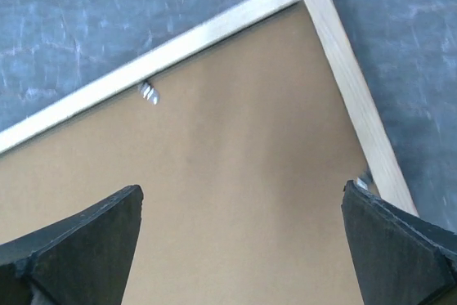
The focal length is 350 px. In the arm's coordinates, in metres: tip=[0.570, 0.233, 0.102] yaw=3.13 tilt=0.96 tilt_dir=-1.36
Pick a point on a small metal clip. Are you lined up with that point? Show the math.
Small metal clip: pixel (149, 93)
Going straight down, the gripper lands at: (281, 182)
Gap right in the image ≈ -0.096 m
Gap up in the image ≈ 0.063 m
Image right, in the arm's axes = (cos(yaw), sin(yaw)) = (cos(3.13), sin(3.13)) = (-1.000, 0.012)
Image up, in the arm's axes = (-sin(yaw), cos(yaw)) = (-0.012, -1.000)
Move = gap right * image right + gap up * image up = -0.096 * (-1.000, 0.012) + 0.063 * (-0.012, -1.000) = (0.095, -0.064) m
Goal = tip + move = (0.570, 0.233) + (0.095, -0.064) = (0.665, 0.169) m
Distance to move = sqrt(0.095^2 + (-0.064)^2) = 0.115 m
Lined up (within 0.02 m)? 0.115 >= 0.02, so no
